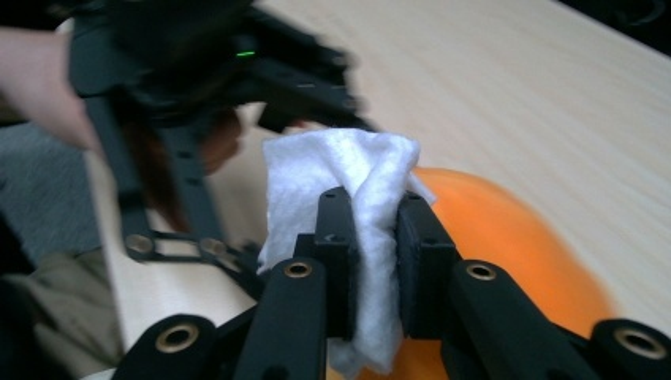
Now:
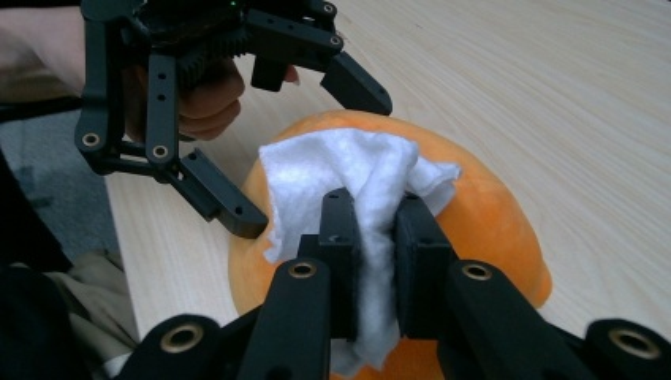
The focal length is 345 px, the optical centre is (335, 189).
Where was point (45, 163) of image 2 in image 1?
[1, 144]
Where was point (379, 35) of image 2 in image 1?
[382, 50]
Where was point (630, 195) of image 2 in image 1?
[622, 235]
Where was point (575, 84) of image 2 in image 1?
[570, 120]
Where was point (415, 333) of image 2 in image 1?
on the gripper
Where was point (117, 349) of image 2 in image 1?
[92, 366]
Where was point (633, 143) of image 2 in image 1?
[623, 183]
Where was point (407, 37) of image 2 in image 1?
[411, 55]
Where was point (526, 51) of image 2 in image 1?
[524, 82]
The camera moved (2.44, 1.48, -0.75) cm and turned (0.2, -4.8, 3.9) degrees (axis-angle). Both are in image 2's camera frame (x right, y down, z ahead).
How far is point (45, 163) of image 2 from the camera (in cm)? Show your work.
Same point in image 1: (1, 144)
Lens distortion: small
Without the rotation = (1, 144) rotated by (-0.2, 4.8, -3.9) degrees = (51, 169)
Shift in x = 51 - 45 = 6 px, too small to triangulate
Depth ≈ 123.0 cm
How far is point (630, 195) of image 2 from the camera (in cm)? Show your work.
Same point in image 1: (622, 235)
Lens distortion: small
Without the rotation = (622, 235) rotated by (-0.2, 4.8, -3.9) degrees = (678, 218)
Shift in x = 678 - 630 = 48 px
Pixels from centre = 678 - 335 = 343 px
Depth = (focal length × move right - pixels from centre × move ahead) / shift = (345 × 2.44 - 343 × (-0.75)) / 48 = (841.8 - (-257.25)) / 48 = 1099.05 / 48 = 22.9 cm
